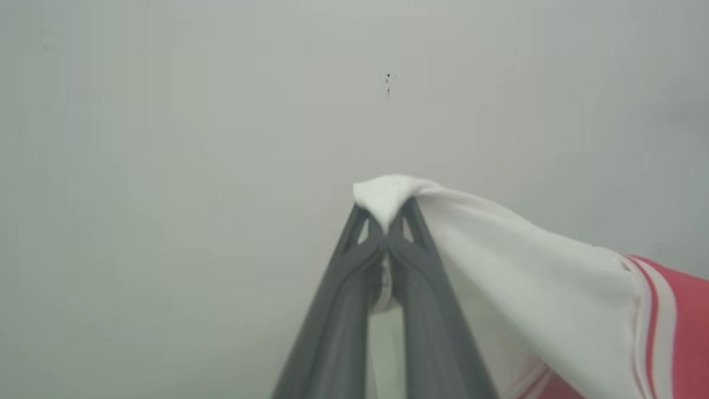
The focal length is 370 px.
Query: distance camera the spot at pixel <669, 21>
Give it in cm. Number only.
Result: 63.3
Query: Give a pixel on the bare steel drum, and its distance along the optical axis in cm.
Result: Not in view
Query: Give the pixel coordinates of the pale wall.
Result: <147, 99>
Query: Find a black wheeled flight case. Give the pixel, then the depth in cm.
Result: Black wheeled flight case not visible
